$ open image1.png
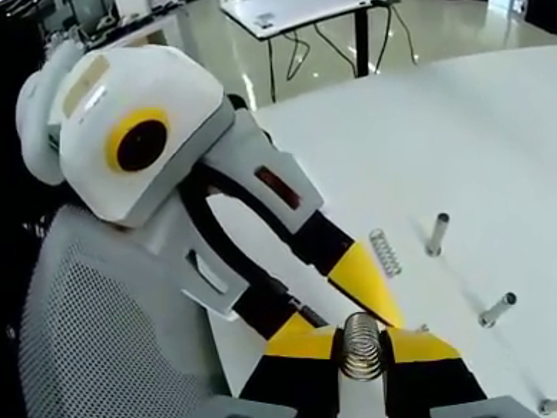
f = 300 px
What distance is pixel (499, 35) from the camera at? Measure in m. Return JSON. {"result_m": 2.152}
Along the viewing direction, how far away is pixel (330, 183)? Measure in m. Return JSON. {"result_m": 0.394}
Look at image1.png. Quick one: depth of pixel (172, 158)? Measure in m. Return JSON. {"result_m": 0.117}
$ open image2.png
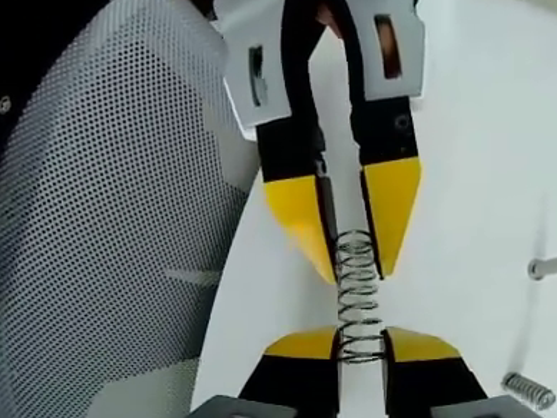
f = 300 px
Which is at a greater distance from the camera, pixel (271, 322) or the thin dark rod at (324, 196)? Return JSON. {"result": "pixel (271, 322)"}
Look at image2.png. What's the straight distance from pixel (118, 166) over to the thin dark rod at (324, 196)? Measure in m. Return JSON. {"result_m": 0.156}
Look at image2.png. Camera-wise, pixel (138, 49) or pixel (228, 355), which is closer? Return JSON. {"result": "pixel (138, 49)"}
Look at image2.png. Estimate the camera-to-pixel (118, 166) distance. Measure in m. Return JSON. {"result_m": 0.194}
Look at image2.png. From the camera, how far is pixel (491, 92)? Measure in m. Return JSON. {"result_m": 0.232}
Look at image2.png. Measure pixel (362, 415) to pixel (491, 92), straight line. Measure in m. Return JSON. {"result_m": 0.314}
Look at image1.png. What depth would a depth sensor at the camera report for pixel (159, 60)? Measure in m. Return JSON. {"result_m": 0.093}
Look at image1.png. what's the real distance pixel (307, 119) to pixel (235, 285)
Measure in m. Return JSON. {"result_m": 0.416}
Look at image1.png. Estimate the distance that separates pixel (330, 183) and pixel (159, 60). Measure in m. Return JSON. {"result_m": 0.321}
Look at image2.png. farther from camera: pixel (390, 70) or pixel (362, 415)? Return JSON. {"result": "pixel (362, 415)"}
